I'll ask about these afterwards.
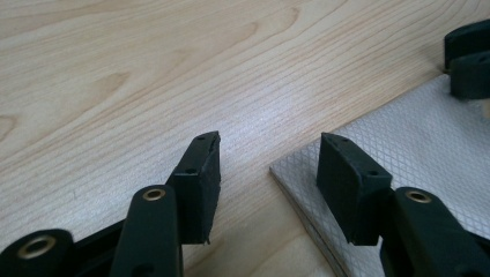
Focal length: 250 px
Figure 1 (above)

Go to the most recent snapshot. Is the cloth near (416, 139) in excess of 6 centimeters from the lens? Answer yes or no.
Yes.
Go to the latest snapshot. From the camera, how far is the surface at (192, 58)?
13.8 centimeters.
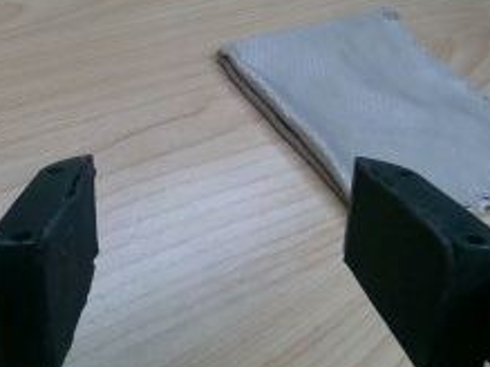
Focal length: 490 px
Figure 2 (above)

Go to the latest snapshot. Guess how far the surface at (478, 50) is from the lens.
31.8 centimeters.
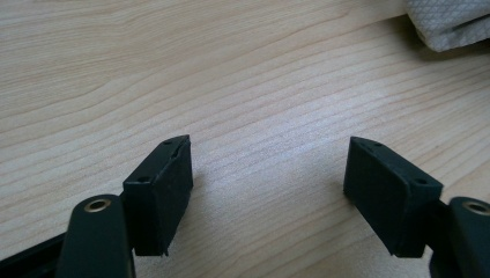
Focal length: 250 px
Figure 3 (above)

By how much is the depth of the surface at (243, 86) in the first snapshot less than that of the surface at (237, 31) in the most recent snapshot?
2.3 centimeters.
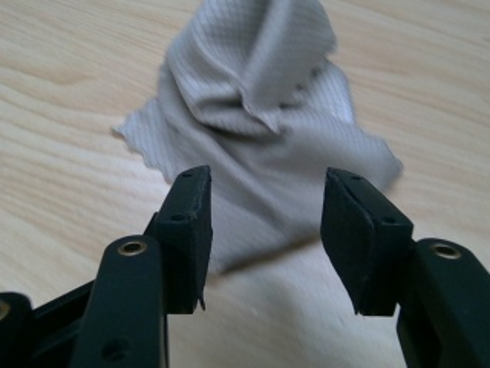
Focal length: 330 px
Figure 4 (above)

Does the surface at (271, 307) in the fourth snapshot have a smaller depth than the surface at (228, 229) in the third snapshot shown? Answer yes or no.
No.
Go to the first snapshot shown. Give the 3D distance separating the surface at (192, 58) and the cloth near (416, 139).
12.6 centimeters.
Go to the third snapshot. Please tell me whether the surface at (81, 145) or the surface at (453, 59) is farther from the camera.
The surface at (453, 59).
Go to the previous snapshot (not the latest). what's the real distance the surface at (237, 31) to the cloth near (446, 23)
11.2 centimeters.
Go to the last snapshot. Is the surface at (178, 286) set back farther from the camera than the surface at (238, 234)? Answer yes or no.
No.
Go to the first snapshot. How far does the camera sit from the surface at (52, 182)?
10.0 centimeters.
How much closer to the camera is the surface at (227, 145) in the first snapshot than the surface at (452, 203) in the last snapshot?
3.9 centimeters.
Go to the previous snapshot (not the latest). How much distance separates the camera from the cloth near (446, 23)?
12.7 centimeters.
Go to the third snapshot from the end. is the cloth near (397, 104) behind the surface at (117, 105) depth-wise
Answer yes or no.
Yes.
